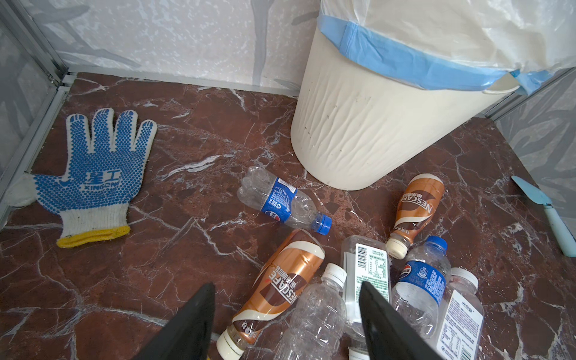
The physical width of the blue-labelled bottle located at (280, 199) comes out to 6 cm.
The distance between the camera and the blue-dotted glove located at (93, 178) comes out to 30 cm.
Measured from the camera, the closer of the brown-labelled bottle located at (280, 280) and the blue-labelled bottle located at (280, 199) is the brown-labelled bottle.
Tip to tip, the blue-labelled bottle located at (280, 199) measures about 16 cm.
